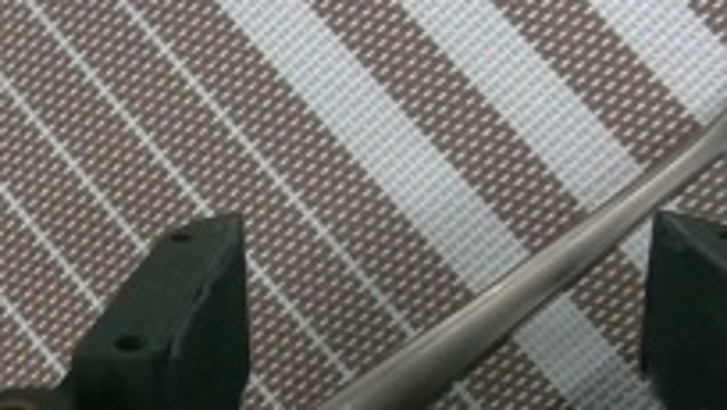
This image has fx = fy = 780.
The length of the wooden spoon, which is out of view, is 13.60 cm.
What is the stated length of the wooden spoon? 13.60 cm
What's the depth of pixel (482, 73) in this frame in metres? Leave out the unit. 0.128
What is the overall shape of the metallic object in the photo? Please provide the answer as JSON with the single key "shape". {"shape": "long and thin"}
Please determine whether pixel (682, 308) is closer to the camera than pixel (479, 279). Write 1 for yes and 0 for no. 1
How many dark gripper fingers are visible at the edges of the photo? Two gripper fingers
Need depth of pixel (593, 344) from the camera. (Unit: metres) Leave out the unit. 0.125
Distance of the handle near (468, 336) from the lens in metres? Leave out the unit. 0.125
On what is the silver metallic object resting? The silver metallic object is resting on a brown and white striped woven surface.
